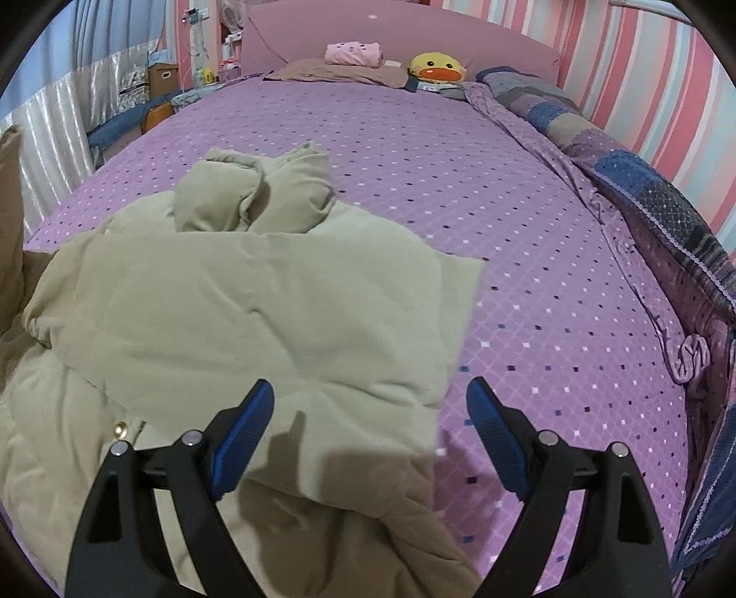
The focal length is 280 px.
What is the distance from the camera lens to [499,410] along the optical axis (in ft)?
0.28

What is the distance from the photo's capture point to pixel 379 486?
0.13m

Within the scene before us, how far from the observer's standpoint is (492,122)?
83.8cm

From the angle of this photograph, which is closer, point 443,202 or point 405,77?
point 443,202

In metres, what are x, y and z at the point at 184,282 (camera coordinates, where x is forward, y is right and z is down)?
(0.178, -0.134, -0.016)

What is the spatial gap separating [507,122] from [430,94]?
477mm

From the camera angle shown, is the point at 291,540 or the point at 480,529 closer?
the point at 291,540

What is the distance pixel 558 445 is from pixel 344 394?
0.13 meters

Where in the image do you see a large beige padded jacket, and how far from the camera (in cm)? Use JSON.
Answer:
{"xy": [258, 313], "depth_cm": 18.1}

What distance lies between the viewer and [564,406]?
0.22m

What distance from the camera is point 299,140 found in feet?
1.67

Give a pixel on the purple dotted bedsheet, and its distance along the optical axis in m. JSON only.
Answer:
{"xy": [529, 258], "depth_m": 0.350}

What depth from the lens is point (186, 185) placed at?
0.28m

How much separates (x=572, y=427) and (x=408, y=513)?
198 millimetres

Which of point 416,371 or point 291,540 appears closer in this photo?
point 291,540

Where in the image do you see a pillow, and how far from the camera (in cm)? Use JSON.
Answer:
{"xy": [341, 71], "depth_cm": 104.8}

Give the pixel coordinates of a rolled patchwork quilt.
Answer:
(644,193)

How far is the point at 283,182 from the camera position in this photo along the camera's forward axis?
27.0cm

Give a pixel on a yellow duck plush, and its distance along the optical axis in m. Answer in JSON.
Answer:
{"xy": [437, 69], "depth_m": 1.045}

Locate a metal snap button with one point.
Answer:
(121, 429)

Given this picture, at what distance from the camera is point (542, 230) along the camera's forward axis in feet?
1.31

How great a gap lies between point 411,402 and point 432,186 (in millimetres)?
370

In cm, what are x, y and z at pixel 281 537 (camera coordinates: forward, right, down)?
(11.3, -4.8, 12.9)
